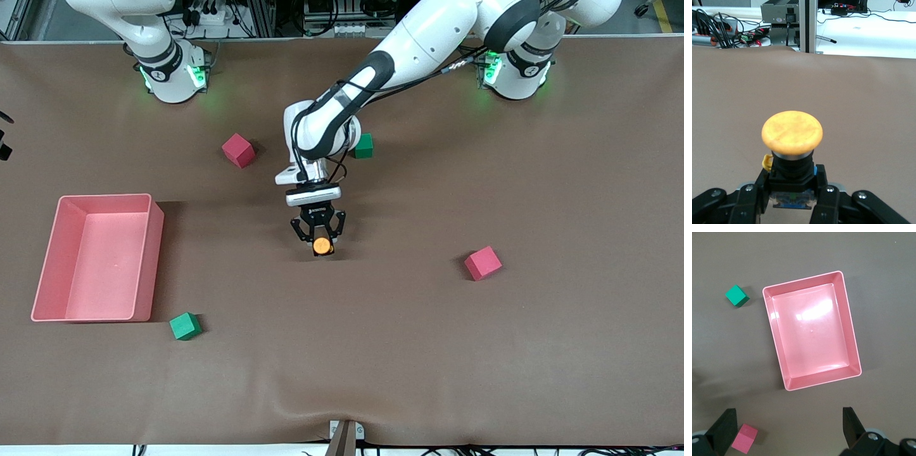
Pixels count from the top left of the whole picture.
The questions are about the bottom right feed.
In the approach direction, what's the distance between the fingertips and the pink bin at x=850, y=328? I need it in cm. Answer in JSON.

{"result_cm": 39.0}

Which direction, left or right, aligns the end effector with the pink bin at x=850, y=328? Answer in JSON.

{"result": "right"}

